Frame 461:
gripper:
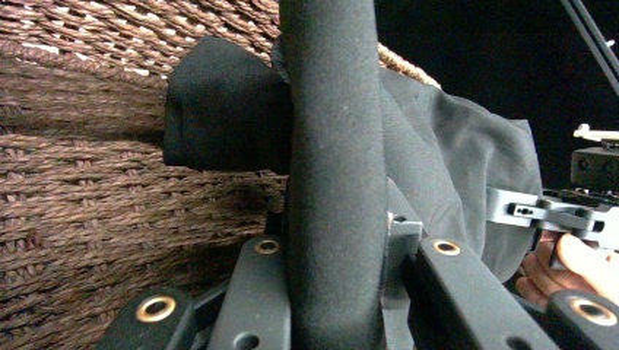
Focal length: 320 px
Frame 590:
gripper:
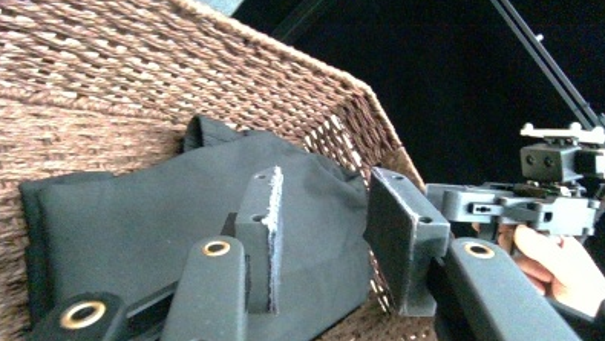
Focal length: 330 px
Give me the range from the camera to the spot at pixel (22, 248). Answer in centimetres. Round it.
17cm
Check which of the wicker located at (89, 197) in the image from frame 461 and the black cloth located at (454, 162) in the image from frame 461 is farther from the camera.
The black cloth
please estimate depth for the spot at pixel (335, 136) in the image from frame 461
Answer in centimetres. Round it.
6cm
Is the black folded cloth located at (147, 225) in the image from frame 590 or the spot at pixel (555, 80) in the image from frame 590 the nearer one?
The black folded cloth located at (147, 225) in the image from frame 590
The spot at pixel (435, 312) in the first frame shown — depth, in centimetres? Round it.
6cm
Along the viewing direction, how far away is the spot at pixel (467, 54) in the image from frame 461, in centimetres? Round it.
120cm
